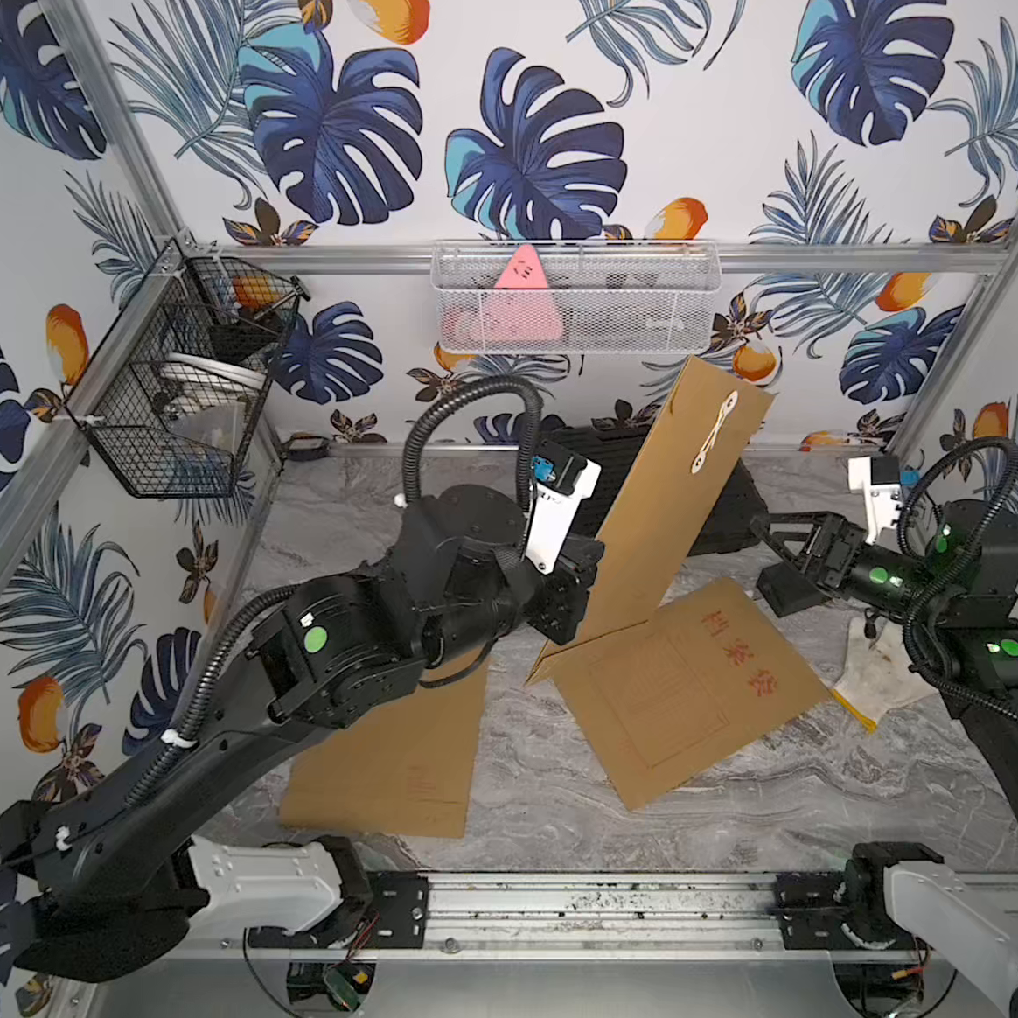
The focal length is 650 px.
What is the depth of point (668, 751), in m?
0.883
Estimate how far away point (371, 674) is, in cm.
38.0
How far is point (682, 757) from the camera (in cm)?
88.2
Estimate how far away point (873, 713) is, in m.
0.910
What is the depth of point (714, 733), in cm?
90.3
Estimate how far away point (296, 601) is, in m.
0.402
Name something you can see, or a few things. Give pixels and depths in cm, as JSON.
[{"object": "brown kraft file bag", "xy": [410, 773], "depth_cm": 86.1}, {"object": "brown file bag stack", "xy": [658, 699], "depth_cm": 93.6}, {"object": "pink triangular item", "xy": [523, 288], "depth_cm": 91.5}, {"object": "black round tape roll", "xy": [301, 447], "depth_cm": 122.0}, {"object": "black wire basket", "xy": [218, 330], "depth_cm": 99.2}]
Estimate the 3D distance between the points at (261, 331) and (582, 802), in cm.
76.3
